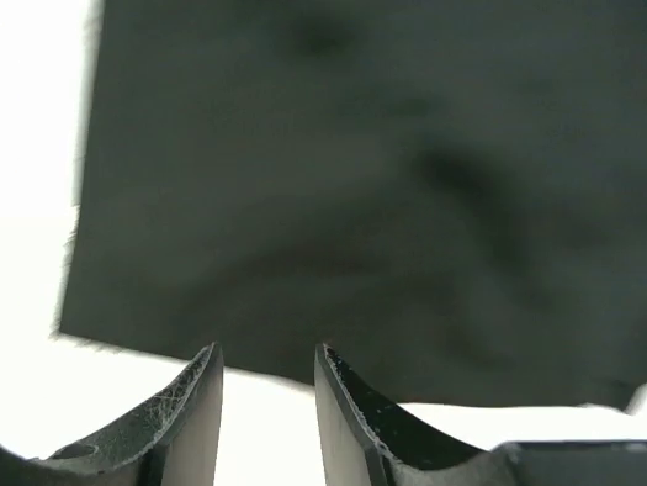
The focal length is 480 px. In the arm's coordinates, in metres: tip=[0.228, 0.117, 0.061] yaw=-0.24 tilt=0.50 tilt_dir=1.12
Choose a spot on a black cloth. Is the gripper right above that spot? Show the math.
Black cloth: at (419, 185)
Where the gripper would land: (254, 303)
Gap right in the picture ≈ 0.063 m
Gap up in the picture ≈ 0.047 m
Picture right, in the arm's axes = (cos(yaw), sin(yaw)) = (cos(-0.24), sin(-0.24)) = (0.971, -0.238)
Picture up, in the arm's axes = (-sin(yaw), cos(yaw)) = (0.238, 0.971)
Move = gap right × picture right + gap up × picture up = 0.063 × (0.971, -0.238) + 0.047 × (0.238, 0.971) = (0.072, 0.031) m
Target = tip + move = (0.228, 0.117) + (0.072, 0.031) = (0.300, 0.148) m
Distance to move = √(0.072² + 0.031²) = 0.078 m
Lined up (within 0.02 m)? 0.078 ≥ 0.02, so no
